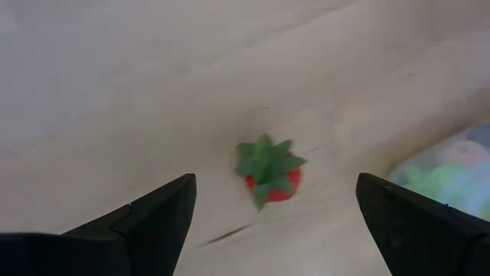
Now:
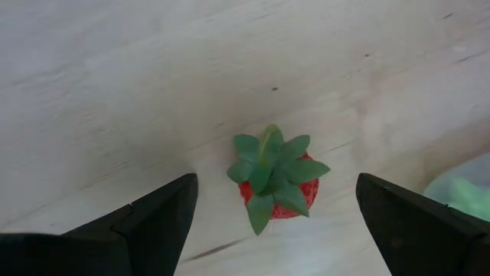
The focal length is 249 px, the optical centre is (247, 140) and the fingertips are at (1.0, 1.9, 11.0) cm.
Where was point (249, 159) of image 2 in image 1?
[249, 159]
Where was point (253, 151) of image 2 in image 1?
[252, 154]
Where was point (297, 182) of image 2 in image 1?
[284, 172]
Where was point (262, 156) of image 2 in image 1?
[258, 157]
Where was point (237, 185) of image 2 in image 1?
[242, 180]
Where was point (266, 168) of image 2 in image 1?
[261, 165]
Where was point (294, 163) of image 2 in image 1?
[281, 160]
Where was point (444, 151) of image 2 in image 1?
[400, 145]
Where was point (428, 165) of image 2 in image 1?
[390, 156]
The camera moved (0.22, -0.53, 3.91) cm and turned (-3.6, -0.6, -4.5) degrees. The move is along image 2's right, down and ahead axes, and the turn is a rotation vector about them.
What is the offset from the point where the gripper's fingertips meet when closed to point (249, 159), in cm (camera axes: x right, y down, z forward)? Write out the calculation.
In image 1: (249, 159)
Lens distortion: small
Without the rotation = (249, 159) rotated by (3.6, 0.6, 4.5) degrees = (251, 144)
Parallax in y = 144 - 159 = -15 px
Pixels from centre = 144 - 140 = 4 px
Depth = (focal length · move down - pixels from centre · move ahead) / parallax = (249 · (-0.53) - 4 · 3.91) / (-15) = (-131.97 - 15.64) / (-15) = -147.61 / (-15) = 9.8 cm
Right of the camera = (x - centre x) · depth / focal length = (249 - 247) · 9.8 / 249 = 0.1 cm
Down from the camera = (y - centre y) · depth / focal length = (159 - 140) · 9.8 / 249 = 0.7 cm
From the fingertips = (right, down, depth) - fingertips = (0.1, 0.7, 9.8) - (1.0, 1.9, 11.0) = (-0.9, -1.2, -1.2) cm
If I closed now, would that point be between the fingertips? maybe
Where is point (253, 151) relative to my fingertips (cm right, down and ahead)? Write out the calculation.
In image 1: (252, 154)
Lens distortion: small
Without the rotation = (252, 154) rotated by (3.6, 0.6, 4.5) degrees = (254, 139)
Parallax in y = 139 - 151 = -12 px
Pixels from centre = 139 - 140 = -1 px
Depth = (focal length · move down - pixels from centre · move ahead) / parallax = (249 · (-0.53) - (-1) · 3.91) / (-12) = (-131.97 - (-3.91)) / (-12) = -128.06 / (-12) = 10.7 cm
Right of the camera = (x - centre x) · depth / focal length = (253 - 247) · 10.7 / 249 = 0.3 cm
Down from the camera = (y - centre y) · depth / focal length = (151 - 140) · 10.7 / 249 = 0.5 cm
From the fingertips = (right, down, depth) - fingertips = (0.3, 0.5, 10.7) - (1.0, 1.9, 11.0) = (-0.7, -1.4, -0.3) cm
If I closed now, would that point be between the fingertips? maybe
